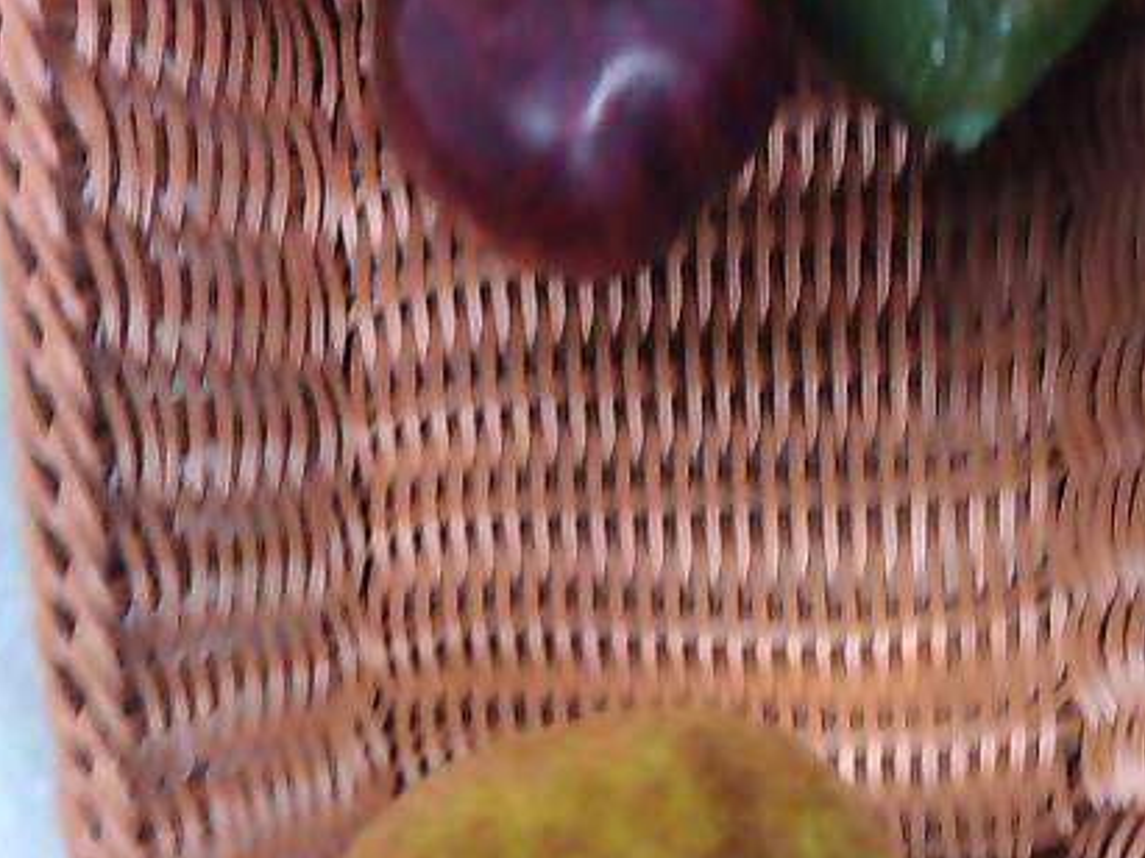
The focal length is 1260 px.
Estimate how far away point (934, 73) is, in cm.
18.2
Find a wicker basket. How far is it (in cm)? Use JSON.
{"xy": [984, 469], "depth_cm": 22.5}
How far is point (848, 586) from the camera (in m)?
0.231
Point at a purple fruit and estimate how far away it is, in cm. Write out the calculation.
Pixel: (569, 93)
Edges: (380, 111), (773, 111)
Span in pixels = 773 − 380 = 393 px
Actual span ≈ 5.8 cm
Distance from the camera = focal length × actual span ÷ span in pixels = 1260 × 5.8 ÷ 393 = 18.6 cm
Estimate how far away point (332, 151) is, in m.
0.234
